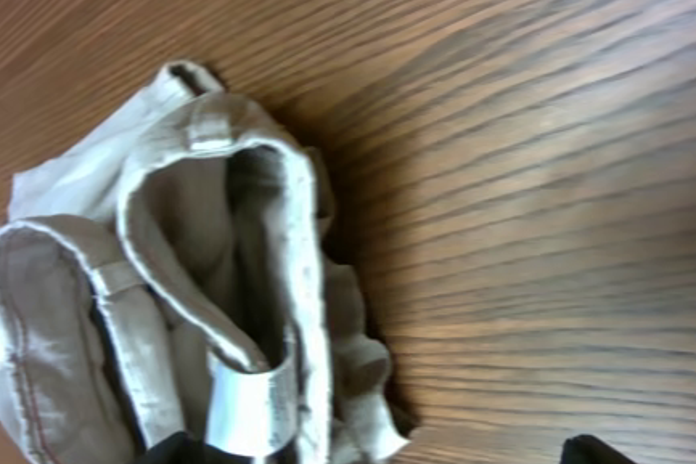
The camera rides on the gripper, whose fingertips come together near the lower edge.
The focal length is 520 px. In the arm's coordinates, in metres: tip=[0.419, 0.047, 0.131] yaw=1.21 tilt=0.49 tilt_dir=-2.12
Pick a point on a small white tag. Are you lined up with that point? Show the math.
Small white tag: at (251, 415)
Going straight down, the gripper lands at: (544, 255)
Error right in the picture ≈ -0.092 m
Error up in the picture ≈ -0.059 m
Picture right, in the arm's axes = (cos(yaw), sin(yaw)) = (cos(1.21), sin(1.21)) = (0.353, 0.936)
Picture up, in the arm's axes = (-sin(yaw), cos(yaw)) = (-0.936, 0.353)
Move = error right · picture right + error up · picture up = -0.092 · (0.353, 0.936) + (-0.059) · (-0.936, 0.353) = (0.023, -0.107) m
Target = tip + move = (0.419, 0.047) + (0.023, -0.107) = (0.442, -0.060) m
Length of the move = √(0.023² + (-0.107)²) = 0.109 m
Lined up (within 0.02 m)? 0.109 ≥ 0.02, so no
